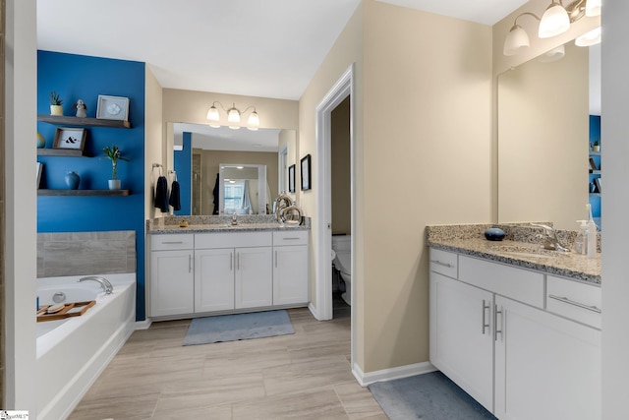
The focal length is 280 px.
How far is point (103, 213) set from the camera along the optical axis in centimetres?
259

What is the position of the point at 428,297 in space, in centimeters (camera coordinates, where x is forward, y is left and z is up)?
(194, -78, -60)

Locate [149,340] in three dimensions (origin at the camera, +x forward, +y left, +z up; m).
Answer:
(2.44, 1.42, -1.12)

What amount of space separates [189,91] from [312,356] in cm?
306

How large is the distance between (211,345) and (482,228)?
2299 mm

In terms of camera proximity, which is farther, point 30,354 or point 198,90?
point 198,90

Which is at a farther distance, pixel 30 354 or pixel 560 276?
pixel 560 276

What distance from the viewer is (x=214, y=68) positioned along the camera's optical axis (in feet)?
8.99

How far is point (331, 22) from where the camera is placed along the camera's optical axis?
2.04 meters

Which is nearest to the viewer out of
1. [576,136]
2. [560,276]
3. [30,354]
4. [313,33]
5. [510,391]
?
[30,354]

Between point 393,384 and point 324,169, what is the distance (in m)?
1.80

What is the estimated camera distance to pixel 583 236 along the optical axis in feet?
4.82

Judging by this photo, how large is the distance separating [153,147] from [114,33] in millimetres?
1016

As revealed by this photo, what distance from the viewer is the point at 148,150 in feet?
9.02

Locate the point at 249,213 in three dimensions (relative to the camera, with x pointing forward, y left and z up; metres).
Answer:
(3.62, 0.83, -0.05)

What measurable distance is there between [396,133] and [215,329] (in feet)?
7.55

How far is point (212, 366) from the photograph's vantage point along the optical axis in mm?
2037

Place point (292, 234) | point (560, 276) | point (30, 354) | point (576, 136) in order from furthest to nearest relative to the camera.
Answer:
point (292, 234) → point (576, 136) → point (560, 276) → point (30, 354)

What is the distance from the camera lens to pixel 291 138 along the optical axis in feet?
11.8

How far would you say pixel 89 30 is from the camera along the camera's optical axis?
2.15 m

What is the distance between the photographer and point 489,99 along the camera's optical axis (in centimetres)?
208

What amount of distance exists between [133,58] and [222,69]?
776mm

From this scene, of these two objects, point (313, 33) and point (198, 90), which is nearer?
point (313, 33)
